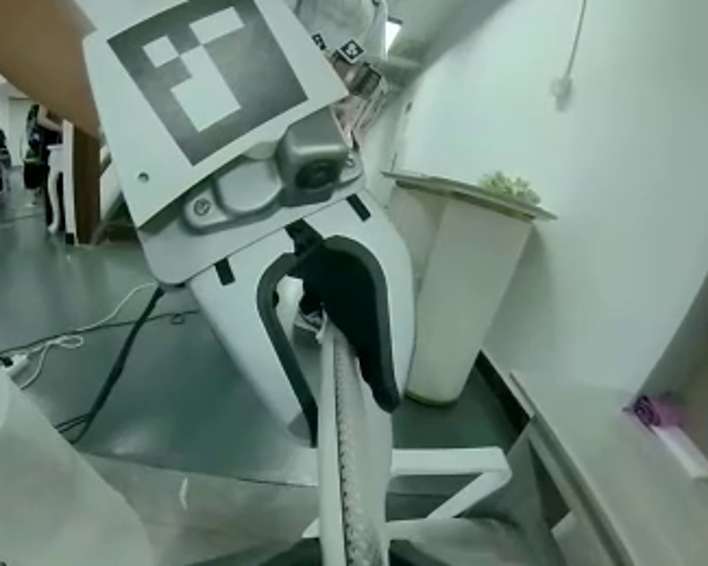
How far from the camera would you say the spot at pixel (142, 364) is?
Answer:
1094 millimetres
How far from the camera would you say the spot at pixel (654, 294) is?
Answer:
713 millimetres
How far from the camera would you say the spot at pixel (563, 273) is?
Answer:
1105 millimetres
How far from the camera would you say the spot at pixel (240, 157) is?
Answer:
129 millimetres
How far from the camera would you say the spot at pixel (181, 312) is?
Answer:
1499 millimetres
